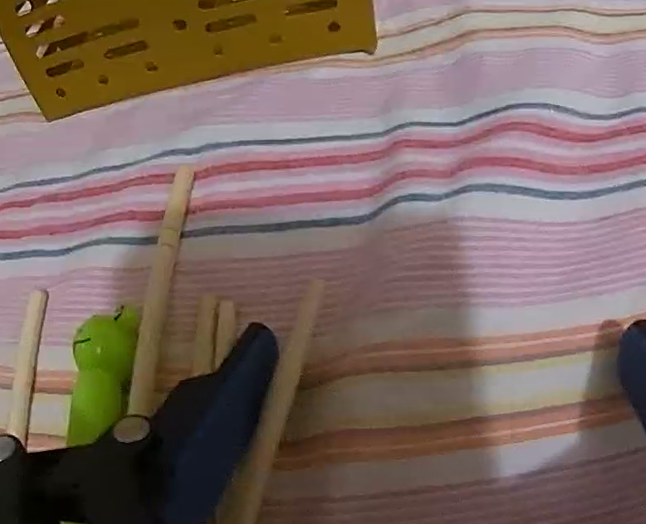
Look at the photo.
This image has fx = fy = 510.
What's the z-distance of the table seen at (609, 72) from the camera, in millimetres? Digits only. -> 154
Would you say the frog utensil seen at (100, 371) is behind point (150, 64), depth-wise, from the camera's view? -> no
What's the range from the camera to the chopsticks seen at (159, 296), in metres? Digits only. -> 0.139
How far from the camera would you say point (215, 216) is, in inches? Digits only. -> 6.0
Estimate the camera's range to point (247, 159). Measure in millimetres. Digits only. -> 161
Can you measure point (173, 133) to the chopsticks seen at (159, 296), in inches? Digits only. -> 2.5
